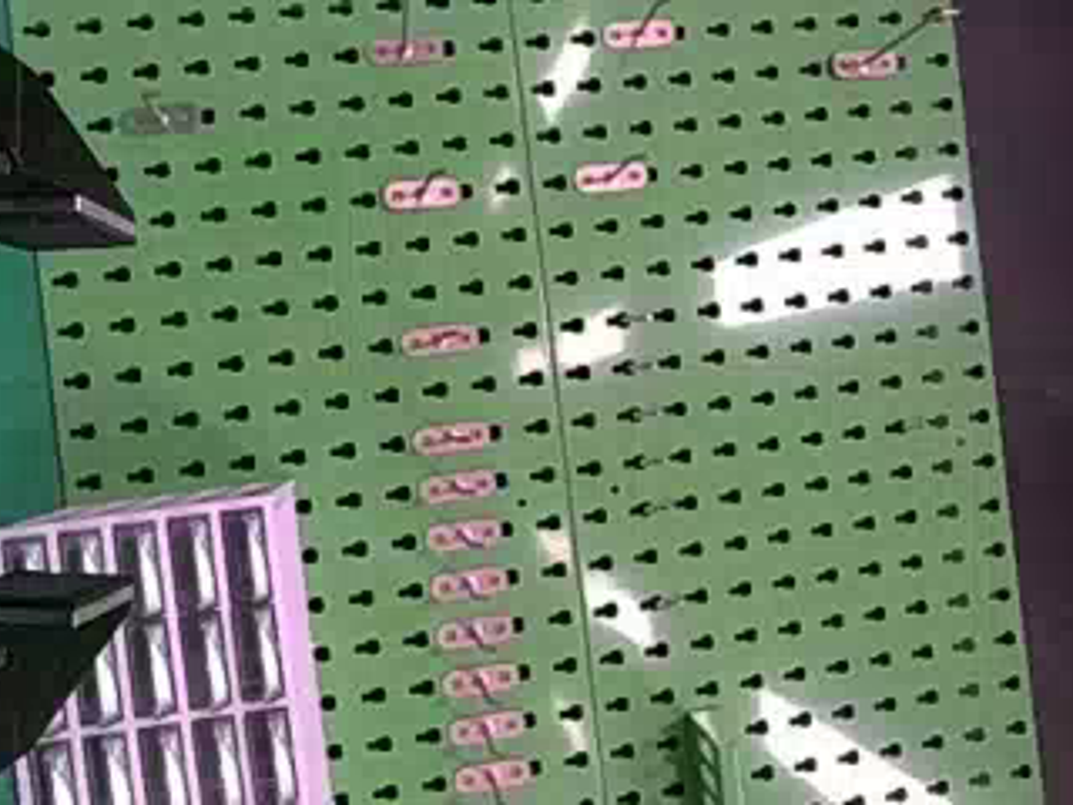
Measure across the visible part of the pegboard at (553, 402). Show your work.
True size ≈ 99.1 cm
Opposite edges: (58, 402), (994, 402)
Apparent size = 994 - 58 = 936 px
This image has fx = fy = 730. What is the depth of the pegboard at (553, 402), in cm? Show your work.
Distance from the camera = focal length · true size / apparent size = 730 · 99.1 / 936 = 77.3 cm
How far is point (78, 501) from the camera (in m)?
0.700
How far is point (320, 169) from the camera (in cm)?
72.8
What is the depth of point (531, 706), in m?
0.743
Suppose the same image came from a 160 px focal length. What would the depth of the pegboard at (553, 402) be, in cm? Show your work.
Distance from the camera = focal length · true size / apparent size = 160 · 99.1 / 936 = 16.9 cm
